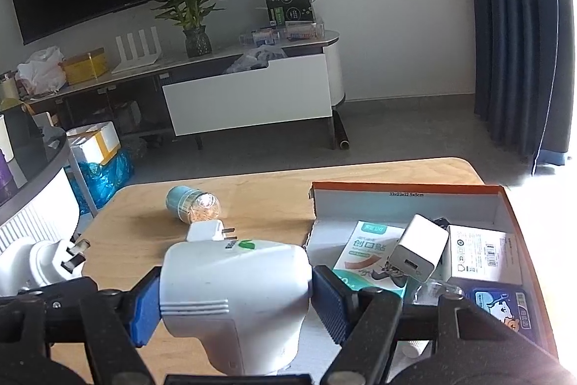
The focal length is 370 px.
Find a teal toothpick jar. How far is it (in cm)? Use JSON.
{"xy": [192, 204], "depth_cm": 44.4}
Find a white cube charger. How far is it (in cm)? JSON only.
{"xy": [419, 254], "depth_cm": 27.6}
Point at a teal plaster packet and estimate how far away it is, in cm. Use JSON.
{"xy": [372, 252], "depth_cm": 31.4}
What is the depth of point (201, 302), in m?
0.114
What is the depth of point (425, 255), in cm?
27.5
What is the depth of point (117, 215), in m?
0.537
